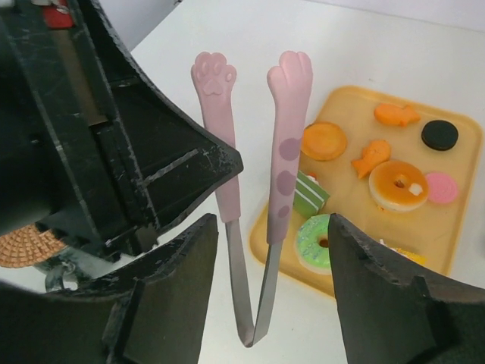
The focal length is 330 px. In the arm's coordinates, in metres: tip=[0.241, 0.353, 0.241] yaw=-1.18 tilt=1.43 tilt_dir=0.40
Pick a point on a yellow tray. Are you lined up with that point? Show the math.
Yellow tray: at (421, 230)
Where the gripper would land if lowered vertically: (277, 236)
Error right in the picture ≈ 0.150 m
Error up in the picture ≈ 0.083 m
Picture right, in the arm's axes = (cos(yaw), sin(yaw)) = (cos(-1.18), sin(-1.18)) = (0.381, -0.925)
Picture up, in the arm's axes = (-sin(yaw), cos(yaw)) = (0.925, 0.381)
Move = error right * picture right + error up * picture up = 0.150 * (0.381, -0.925) + 0.083 * (0.925, 0.381) = (0.134, -0.107) m
Goal = tip + move = (0.241, 0.353) + (0.134, -0.107) = (0.375, 0.246) m
Length of the move = sqrt(0.134^2 + (-0.107)^2) = 0.171 m
Lined up (within 0.02 m)? 0.171 >= 0.02, so no
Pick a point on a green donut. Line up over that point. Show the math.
Green donut: at (312, 233)
Where the gripper would land if lowered vertically: (277, 236)
Error right in the picture ≈ 0.021 m
Error up in the picture ≈ 0.075 m
Picture right, in the arm's axes = (cos(yaw), sin(yaw)) = (cos(-1.18), sin(-1.18)) = (0.381, -0.925)
Picture up, in the arm's axes = (-sin(yaw), cos(yaw)) = (0.925, 0.381)
Move = error right * picture right + error up * picture up = 0.021 * (0.381, -0.925) + 0.075 * (0.925, 0.381) = (0.077, 0.009) m
Goal = tip + move = (0.241, 0.353) + (0.077, 0.009) = (0.318, 0.362) m
Length of the move = sqrt(0.077^2 + 0.009^2) = 0.078 m
Already lined up (within 0.02 m)? 0.078 >= 0.02, so no
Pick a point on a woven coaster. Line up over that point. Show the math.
Woven coaster: at (24, 246)
Where the gripper would land if lowered vertically: (277, 236)
Error right in the picture ≈ -0.266 m
Error up in the picture ≈ 0.049 m, ignoring height (the point only appears below the landing spot because of the viewpoint)
Picture right, in the arm's axes = (cos(yaw), sin(yaw)) = (cos(-1.18), sin(-1.18)) = (0.381, -0.925)
Picture up, in the arm's axes = (-sin(yaw), cos(yaw)) = (0.925, 0.381)
Move = error right * picture right + error up * picture up = -0.266 * (0.381, -0.925) + 0.049 * (0.925, 0.381) = (-0.056, 0.265) m
Goal = tip + move = (0.241, 0.353) + (-0.056, 0.265) = (0.185, 0.618) m
Length of the move = sqrt((-0.056)^2 + 0.265^2) = 0.271 m
Already lined up (within 0.02 m)? 0.271 >= 0.02, so no
